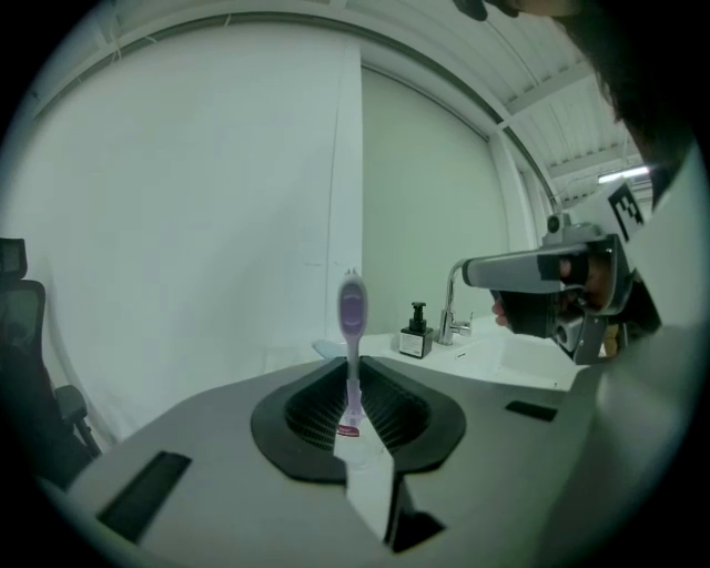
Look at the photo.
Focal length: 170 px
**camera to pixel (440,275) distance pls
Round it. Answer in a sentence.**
Looking through the camera, pixel (440,275) is about 82 cm away.

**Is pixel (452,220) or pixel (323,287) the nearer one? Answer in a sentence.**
Measured from the camera, the closer of pixel (452,220) and pixel (323,287) is pixel (323,287).

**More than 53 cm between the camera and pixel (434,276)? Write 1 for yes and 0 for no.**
1

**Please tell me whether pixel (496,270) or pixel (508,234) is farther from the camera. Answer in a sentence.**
Between pixel (508,234) and pixel (496,270), the one that lies farther from the camera is pixel (508,234).

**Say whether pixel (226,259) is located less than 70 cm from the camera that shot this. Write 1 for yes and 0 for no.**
1

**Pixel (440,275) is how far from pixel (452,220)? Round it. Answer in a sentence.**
A straight line from pixel (452,220) to pixel (440,275) would be 36 cm long.

